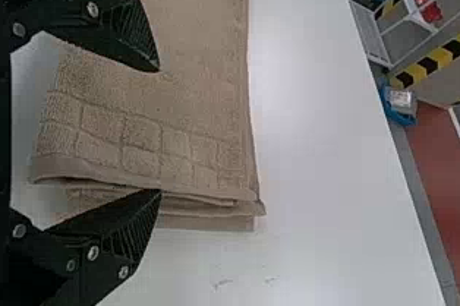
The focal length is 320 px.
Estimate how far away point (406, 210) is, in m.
0.47
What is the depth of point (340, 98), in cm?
48.8
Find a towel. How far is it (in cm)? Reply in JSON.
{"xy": [141, 131], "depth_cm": 27.0}
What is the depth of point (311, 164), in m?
0.39
